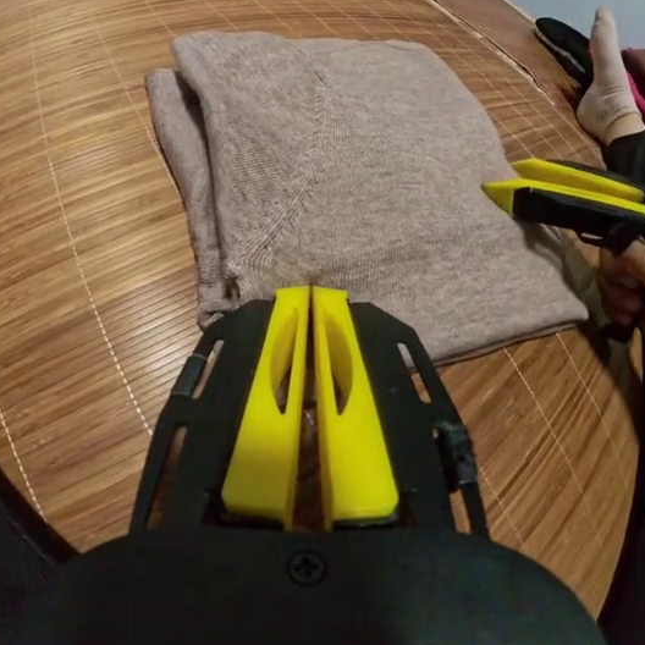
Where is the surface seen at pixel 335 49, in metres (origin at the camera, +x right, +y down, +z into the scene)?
(0.015, -0.270, 0.277)

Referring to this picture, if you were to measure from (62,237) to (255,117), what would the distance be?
0.14 meters

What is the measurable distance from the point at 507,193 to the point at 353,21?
35.7 cm

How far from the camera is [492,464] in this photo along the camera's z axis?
7.89 inches

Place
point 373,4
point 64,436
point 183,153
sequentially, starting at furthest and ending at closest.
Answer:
point 373,4 → point 183,153 → point 64,436

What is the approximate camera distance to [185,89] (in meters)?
0.22

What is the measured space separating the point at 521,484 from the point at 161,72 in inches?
16.38

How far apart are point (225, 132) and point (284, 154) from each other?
39mm

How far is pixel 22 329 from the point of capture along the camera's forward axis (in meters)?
0.15

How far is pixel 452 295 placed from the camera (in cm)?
21.0

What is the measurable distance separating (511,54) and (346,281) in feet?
2.35

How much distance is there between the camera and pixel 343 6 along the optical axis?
38.0 centimetres

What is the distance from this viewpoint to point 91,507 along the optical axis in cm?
13.2

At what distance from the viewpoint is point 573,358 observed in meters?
0.26

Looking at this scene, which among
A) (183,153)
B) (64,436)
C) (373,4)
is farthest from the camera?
(373,4)

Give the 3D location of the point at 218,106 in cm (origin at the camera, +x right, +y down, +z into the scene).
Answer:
(-6.7, -13.8, 18.8)

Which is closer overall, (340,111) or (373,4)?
(340,111)

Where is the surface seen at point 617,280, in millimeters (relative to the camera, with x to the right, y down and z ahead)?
(249, -31, 228)

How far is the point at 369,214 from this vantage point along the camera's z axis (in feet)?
0.67

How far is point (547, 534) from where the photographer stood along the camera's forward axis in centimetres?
19.4

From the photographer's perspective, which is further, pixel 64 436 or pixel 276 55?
pixel 276 55

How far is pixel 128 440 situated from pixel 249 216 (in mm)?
133

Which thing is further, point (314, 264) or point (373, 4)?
point (373, 4)
